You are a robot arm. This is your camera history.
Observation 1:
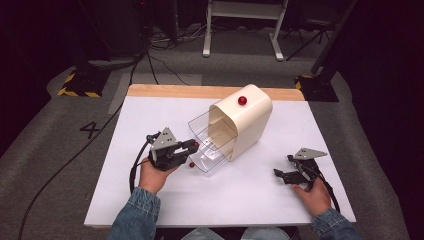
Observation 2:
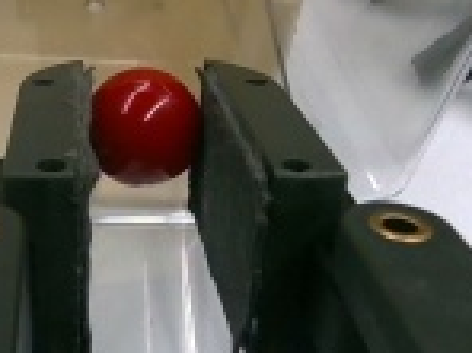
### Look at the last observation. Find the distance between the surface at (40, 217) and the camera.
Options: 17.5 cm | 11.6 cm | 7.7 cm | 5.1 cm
7.7 cm

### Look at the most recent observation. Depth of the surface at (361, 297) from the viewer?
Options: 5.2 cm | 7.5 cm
7.5 cm

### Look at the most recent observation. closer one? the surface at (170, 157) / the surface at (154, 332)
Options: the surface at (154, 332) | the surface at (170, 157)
the surface at (170, 157)

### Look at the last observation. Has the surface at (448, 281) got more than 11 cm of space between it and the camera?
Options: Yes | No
No

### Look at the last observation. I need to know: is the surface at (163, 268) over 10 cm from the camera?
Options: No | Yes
Yes

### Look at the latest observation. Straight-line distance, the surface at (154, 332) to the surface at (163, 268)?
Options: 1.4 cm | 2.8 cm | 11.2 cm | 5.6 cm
2.8 cm

